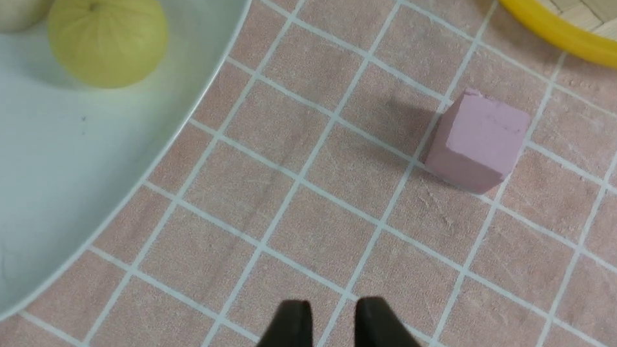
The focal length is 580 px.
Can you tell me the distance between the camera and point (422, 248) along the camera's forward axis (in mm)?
303

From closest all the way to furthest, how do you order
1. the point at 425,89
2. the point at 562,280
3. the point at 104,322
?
the point at 104,322, the point at 562,280, the point at 425,89

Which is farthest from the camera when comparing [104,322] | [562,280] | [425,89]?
[425,89]

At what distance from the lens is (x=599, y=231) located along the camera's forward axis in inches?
12.40

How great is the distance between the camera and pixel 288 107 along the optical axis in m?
0.320

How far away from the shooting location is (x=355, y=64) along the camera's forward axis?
330mm

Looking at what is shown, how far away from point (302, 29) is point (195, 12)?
0.060 m

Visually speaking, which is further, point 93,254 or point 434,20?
point 434,20

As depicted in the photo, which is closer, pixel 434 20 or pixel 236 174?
pixel 236 174

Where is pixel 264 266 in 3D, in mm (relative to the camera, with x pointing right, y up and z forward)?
(-22, -47, 293)

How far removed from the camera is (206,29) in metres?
0.317

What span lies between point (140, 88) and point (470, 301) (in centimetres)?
20.3

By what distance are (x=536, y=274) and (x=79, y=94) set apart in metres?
0.255

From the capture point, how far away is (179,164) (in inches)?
12.00

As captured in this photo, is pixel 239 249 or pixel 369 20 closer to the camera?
pixel 239 249

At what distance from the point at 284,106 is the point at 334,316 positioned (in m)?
0.115

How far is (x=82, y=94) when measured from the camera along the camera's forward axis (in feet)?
0.999

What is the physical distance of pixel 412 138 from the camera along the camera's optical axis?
1.055ft

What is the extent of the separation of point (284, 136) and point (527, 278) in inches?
5.81

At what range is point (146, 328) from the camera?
0.917 feet

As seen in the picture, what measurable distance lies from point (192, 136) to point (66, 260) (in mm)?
89

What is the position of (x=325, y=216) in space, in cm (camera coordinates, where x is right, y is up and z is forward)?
(0.9, -2.2, 30.4)

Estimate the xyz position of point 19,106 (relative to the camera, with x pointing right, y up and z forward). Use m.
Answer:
(-0.147, 0.034, 0.300)
